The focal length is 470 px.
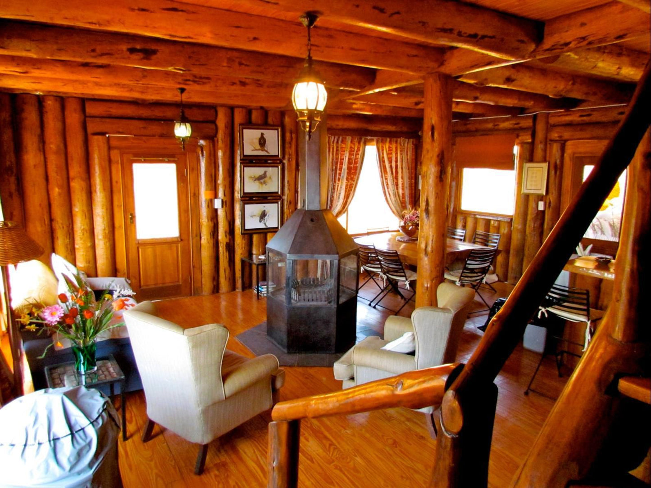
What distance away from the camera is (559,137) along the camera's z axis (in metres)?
6.69

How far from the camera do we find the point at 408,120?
339 inches

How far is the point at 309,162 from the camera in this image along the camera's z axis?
4.86 m

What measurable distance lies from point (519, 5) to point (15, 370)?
416 cm

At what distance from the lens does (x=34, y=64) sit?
4.02 metres

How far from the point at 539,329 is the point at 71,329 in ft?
13.3

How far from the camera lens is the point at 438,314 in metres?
3.14

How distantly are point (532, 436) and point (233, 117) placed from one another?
17.3 feet

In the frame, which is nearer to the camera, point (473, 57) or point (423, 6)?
point (423, 6)

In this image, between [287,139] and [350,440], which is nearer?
[350,440]

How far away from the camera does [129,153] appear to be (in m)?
6.05

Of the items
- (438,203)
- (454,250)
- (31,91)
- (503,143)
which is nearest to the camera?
(438,203)

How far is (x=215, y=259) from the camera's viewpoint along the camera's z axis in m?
6.80

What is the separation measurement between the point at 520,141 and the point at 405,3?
209 inches

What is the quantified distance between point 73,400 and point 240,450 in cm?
138

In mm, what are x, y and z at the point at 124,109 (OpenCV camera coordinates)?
(-2499, -1673, 5879)

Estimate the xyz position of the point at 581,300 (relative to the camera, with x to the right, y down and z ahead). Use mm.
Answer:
(2152, 475, 3975)

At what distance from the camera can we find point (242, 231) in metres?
6.77

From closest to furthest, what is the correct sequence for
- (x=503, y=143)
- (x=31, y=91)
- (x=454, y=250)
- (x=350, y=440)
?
(x=350, y=440)
(x=31, y=91)
(x=454, y=250)
(x=503, y=143)

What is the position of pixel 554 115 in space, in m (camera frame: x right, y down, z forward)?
(3.21, -1.80, 6.63)

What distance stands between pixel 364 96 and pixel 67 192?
12.2 feet

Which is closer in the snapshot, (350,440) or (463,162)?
(350,440)

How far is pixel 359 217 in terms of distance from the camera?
8.77 m
